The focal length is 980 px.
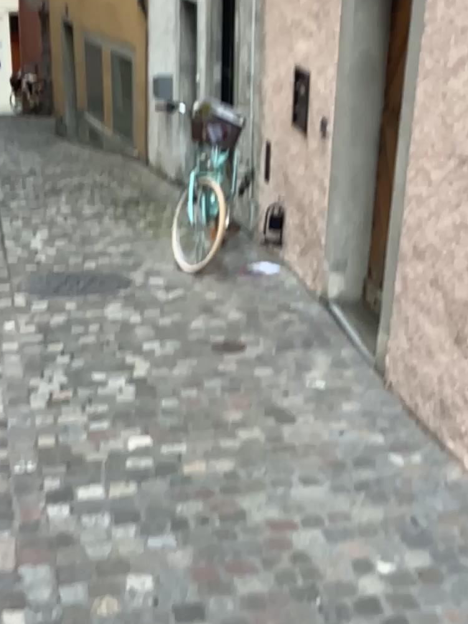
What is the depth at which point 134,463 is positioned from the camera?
3.71m

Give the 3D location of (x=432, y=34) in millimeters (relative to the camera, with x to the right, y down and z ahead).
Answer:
(762, -1059, 3783)

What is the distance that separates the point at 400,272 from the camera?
424 cm

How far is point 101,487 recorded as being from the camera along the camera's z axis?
351 cm

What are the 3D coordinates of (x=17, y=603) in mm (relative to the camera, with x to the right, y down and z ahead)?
(-609, 823, 2755)

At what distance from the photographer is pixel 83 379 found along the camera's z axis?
15.1ft

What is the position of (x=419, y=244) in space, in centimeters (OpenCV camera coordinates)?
(75, -27, 398)

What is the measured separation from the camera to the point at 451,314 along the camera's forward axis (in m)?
3.56

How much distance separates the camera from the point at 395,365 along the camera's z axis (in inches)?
169

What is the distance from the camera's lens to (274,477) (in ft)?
11.7

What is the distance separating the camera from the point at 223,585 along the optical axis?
285cm

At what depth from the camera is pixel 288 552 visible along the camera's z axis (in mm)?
3034
